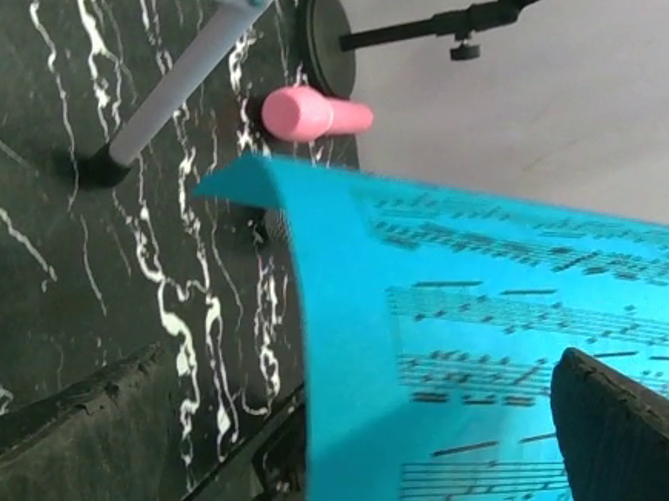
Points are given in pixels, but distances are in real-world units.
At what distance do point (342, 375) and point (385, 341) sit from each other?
12 millimetres

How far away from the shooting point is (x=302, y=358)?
1.914 feet

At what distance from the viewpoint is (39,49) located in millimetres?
335

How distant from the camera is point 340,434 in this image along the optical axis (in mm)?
134

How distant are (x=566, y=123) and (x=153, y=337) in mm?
511

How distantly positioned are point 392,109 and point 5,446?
72.3 centimetres

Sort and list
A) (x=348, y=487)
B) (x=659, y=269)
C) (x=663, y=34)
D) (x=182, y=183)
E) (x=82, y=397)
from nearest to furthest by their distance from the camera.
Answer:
(x=82, y=397) → (x=348, y=487) → (x=659, y=269) → (x=182, y=183) → (x=663, y=34)

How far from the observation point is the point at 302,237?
14.8cm

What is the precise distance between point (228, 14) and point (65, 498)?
0.211 metres

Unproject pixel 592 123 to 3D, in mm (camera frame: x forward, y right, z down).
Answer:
(700, 277, -136)

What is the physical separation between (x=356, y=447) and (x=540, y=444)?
48 millimetres

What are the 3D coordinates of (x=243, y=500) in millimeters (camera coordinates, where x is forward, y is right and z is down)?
(477, -65, 180)

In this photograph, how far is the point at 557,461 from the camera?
0.155 meters

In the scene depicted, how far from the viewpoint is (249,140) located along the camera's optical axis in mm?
522

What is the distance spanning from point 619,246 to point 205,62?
183 millimetres

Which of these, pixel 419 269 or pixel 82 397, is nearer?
pixel 82 397

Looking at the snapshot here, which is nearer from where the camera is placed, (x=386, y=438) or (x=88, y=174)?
(x=386, y=438)

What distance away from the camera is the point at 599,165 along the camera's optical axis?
0.708 meters

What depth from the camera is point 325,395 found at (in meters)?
0.134

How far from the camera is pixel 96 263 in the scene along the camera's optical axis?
1.180 ft

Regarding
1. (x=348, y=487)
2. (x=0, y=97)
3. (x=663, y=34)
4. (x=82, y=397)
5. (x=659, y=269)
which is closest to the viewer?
(x=82, y=397)

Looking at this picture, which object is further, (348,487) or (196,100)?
(196,100)

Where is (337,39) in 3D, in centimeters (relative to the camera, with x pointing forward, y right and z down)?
(66.3, 0.4, -20.8)
